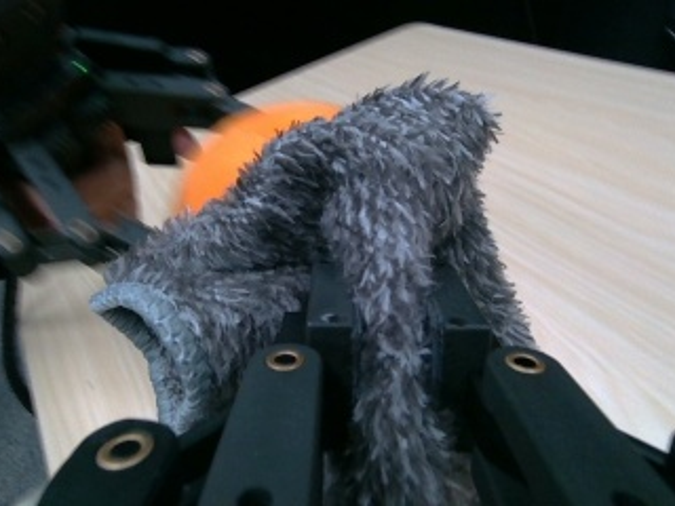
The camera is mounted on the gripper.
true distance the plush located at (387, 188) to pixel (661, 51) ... 1.74 metres
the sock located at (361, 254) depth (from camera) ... 0.08 metres
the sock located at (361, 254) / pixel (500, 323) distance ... 0.04 metres
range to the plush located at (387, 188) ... 0.08 metres
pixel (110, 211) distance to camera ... 0.21 metres
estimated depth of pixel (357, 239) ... 0.08 metres
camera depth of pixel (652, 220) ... 0.31 metres
